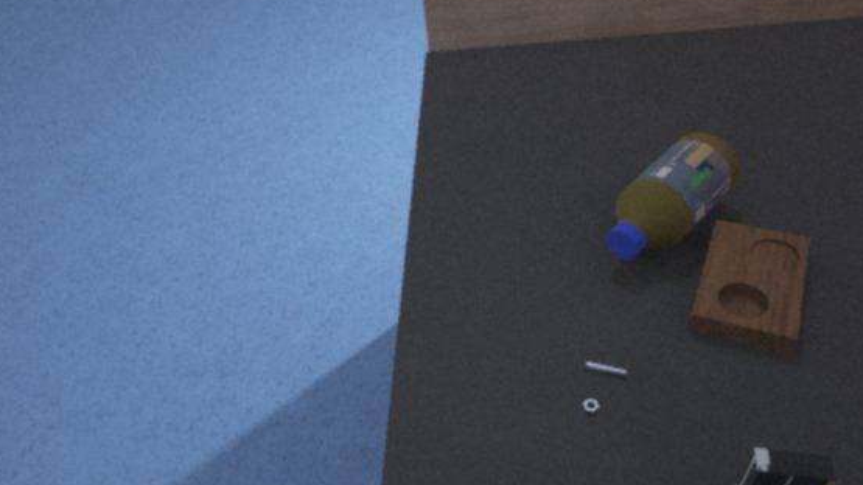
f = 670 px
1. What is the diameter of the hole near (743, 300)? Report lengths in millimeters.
38
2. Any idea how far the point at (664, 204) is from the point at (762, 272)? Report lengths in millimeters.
97
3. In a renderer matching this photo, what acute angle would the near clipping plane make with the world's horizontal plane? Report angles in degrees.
46
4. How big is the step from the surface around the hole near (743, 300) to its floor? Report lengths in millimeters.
14
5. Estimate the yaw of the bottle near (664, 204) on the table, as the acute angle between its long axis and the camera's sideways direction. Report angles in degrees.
46
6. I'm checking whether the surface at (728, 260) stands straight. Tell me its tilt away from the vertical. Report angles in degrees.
90
